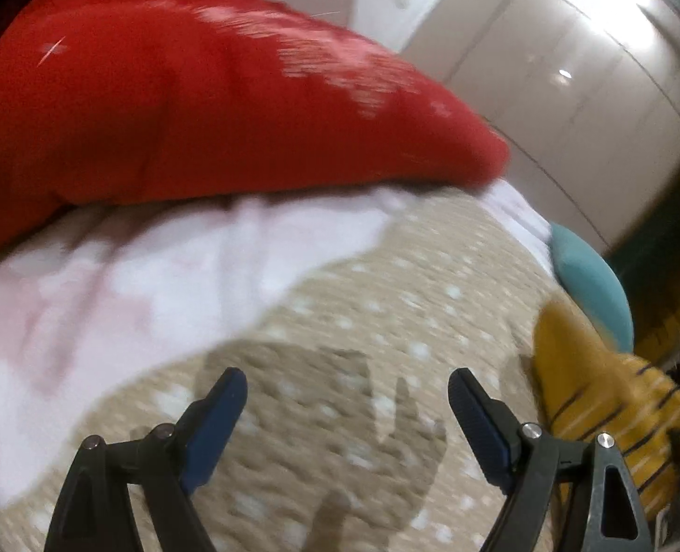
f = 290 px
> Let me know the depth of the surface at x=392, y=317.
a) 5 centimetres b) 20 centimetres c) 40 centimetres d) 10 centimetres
b) 20 centimetres
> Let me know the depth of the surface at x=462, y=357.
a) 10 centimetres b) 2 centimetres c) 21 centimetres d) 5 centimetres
c) 21 centimetres
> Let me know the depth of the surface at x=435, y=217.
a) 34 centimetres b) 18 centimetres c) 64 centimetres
a) 34 centimetres
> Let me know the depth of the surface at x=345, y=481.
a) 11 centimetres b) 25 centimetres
a) 11 centimetres
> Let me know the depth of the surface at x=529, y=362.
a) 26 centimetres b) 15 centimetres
a) 26 centimetres
